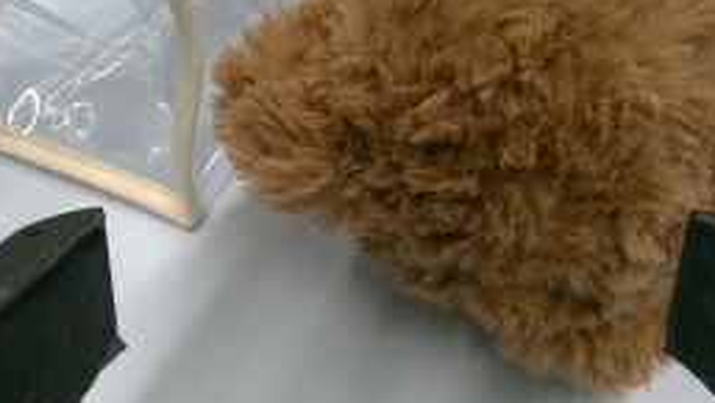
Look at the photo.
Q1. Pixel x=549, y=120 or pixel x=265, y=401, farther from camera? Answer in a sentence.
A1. Of pixel x=549, y=120 and pixel x=265, y=401, the more remote from the camera is pixel x=265, y=401.

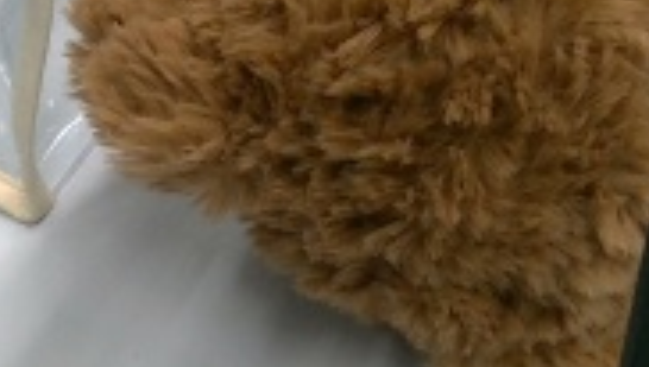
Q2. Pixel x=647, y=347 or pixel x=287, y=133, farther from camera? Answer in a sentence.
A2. Of pixel x=647, y=347 and pixel x=287, y=133, the more remote from the camera is pixel x=287, y=133.

